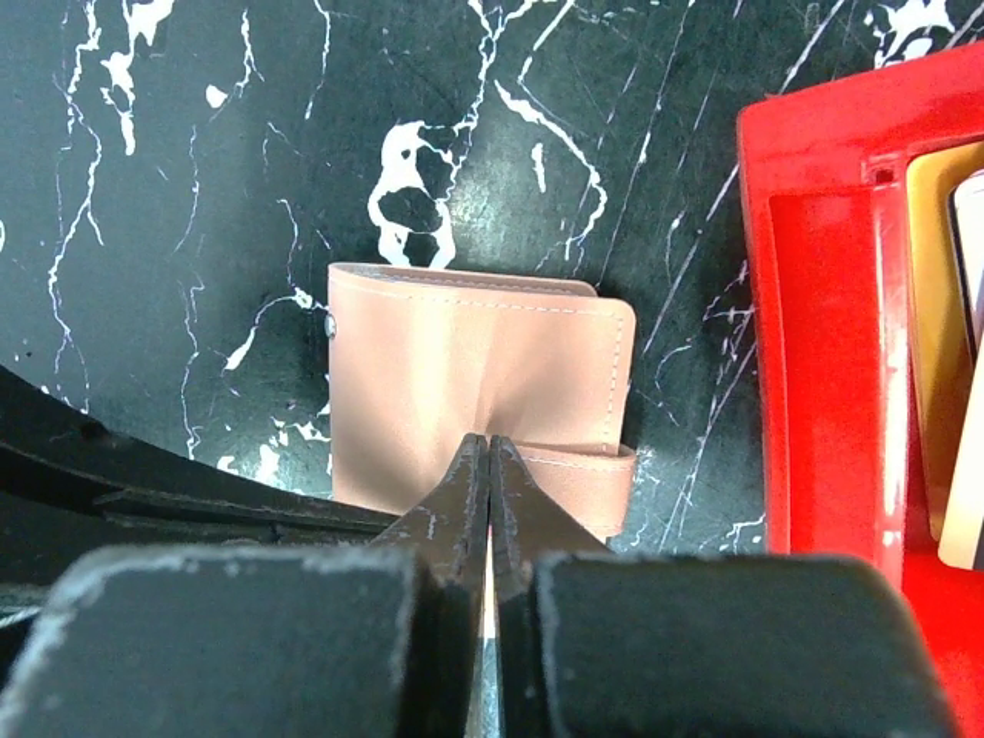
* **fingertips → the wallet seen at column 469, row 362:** 0.9 in.
